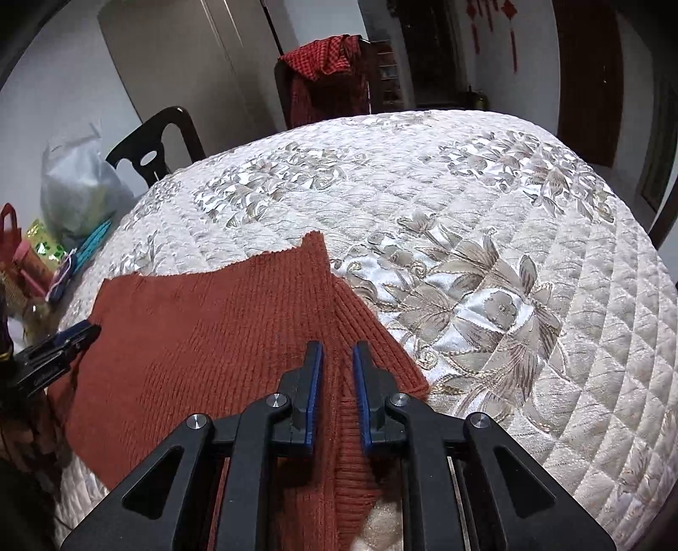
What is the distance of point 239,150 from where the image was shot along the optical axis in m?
0.430

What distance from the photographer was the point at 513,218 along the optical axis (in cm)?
16.2

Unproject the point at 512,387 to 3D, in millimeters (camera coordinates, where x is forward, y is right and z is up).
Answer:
(98, 85, -49)

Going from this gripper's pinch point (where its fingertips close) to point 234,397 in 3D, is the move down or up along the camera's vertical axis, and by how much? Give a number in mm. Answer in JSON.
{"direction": "down", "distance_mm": 21}

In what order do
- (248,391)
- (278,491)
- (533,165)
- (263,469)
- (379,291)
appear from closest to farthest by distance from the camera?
1. (263,469)
2. (278,491)
3. (248,391)
4. (379,291)
5. (533,165)

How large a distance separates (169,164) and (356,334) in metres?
0.848

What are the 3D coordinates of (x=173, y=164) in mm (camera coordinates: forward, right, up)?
(640, -513, 378)

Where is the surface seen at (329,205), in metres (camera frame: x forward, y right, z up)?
(0.222, -0.006, 0.070)

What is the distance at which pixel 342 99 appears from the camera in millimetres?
714

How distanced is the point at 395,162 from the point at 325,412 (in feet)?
0.795

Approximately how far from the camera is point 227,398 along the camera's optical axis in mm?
117

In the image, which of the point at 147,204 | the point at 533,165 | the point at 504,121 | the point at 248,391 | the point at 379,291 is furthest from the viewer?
the point at 147,204

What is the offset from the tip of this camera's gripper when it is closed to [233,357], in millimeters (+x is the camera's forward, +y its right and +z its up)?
(4, -58, -4)

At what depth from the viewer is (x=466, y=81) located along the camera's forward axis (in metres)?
2.153

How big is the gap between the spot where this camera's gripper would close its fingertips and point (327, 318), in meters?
0.021

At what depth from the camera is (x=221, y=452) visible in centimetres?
6.4

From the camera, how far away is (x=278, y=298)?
153 millimetres

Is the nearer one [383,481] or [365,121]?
[383,481]

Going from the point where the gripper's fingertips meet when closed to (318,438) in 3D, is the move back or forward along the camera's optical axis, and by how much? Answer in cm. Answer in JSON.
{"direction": "back", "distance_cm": 3.4}

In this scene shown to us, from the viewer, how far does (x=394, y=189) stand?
0.707 ft

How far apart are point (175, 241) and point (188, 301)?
14.0 cm

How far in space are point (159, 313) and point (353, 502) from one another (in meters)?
0.189

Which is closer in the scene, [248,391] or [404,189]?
[248,391]

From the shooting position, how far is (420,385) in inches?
4.17

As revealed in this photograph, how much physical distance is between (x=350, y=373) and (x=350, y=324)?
2.7cm

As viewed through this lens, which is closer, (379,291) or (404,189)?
(379,291)

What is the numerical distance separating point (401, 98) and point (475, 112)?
9.277 ft
